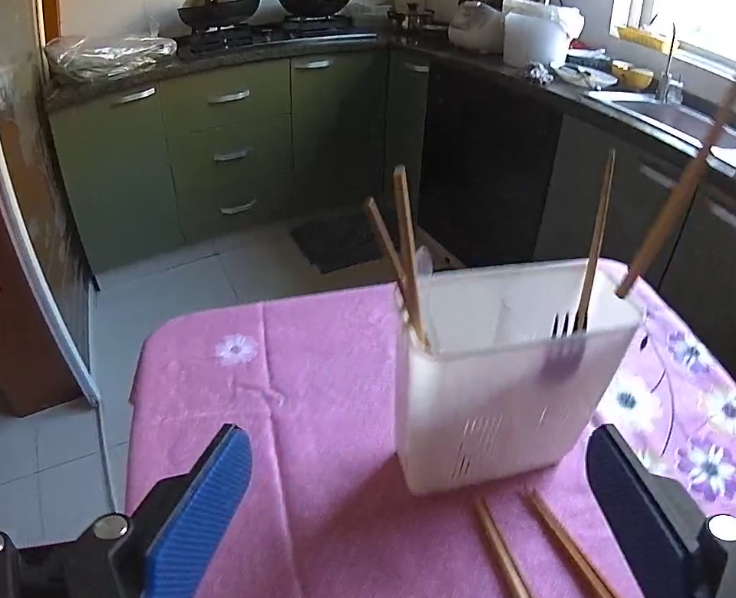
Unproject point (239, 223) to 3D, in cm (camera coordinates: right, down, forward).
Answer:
(-51.8, -30.4, 183.6)

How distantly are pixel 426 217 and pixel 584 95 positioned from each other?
860 mm

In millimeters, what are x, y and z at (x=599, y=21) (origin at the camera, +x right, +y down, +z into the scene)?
(804, -1017, 1339)

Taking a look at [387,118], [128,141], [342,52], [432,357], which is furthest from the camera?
[387,118]

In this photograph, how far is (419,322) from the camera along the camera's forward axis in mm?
245

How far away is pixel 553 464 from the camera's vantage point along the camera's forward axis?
1.121 feet

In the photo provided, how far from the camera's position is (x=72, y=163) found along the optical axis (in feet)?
4.44

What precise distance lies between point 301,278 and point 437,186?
60.2 centimetres

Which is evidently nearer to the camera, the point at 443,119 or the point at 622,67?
the point at 622,67

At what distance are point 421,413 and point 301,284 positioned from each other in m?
1.50

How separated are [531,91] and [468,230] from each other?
0.58 m

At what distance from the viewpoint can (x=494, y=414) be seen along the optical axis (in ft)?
0.88

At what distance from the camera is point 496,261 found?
1.48 meters

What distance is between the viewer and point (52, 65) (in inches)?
46.73

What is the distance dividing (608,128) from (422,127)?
81.1 cm

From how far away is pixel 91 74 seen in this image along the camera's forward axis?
1263mm

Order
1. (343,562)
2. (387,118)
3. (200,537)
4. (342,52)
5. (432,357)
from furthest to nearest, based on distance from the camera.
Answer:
(387,118)
(342,52)
(343,562)
(432,357)
(200,537)

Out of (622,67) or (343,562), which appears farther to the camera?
(622,67)

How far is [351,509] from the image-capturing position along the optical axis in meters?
0.32

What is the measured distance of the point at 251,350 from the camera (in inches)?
17.61

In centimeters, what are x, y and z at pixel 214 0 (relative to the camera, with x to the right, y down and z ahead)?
(-57.7, -106.1, 138.4)

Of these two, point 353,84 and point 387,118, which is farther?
point 387,118

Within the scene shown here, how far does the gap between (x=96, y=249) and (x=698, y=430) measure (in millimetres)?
1869
